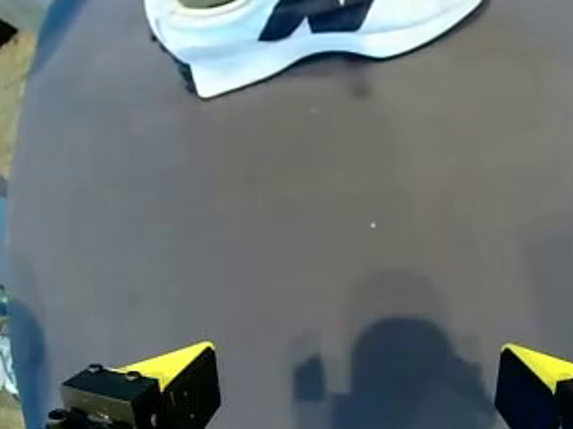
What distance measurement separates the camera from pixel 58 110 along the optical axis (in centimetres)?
38.8

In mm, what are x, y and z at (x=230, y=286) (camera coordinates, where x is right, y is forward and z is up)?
(-42, 286, -53)

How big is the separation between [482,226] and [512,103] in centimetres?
10.4

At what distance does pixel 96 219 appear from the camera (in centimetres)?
33.5

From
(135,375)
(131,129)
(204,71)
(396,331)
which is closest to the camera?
(135,375)

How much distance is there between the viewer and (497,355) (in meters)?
0.22

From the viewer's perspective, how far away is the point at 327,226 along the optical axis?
27.6 cm

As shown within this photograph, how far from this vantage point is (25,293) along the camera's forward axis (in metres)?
0.34

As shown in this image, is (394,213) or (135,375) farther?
(394,213)

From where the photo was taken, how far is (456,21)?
0.884 ft

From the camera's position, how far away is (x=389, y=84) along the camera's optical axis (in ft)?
0.95

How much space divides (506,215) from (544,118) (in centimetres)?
8.8

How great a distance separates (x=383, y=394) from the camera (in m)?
0.24

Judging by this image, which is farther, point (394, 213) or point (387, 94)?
point (387, 94)

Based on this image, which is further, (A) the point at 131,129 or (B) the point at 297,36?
(A) the point at 131,129

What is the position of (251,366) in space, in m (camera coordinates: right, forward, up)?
(-0.028, 0.268, -0.109)

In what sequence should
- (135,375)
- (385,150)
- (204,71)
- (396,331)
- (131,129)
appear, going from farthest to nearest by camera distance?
(131,129), (204,71), (385,150), (396,331), (135,375)

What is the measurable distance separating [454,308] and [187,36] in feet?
0.89

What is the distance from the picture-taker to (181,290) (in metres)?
0.29

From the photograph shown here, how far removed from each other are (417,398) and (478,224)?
0.420 ft

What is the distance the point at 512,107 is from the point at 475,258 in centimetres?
12.4

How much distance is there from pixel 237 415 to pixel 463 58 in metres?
0.33

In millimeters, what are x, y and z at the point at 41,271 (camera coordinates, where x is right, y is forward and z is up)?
(-253, 342, -57)
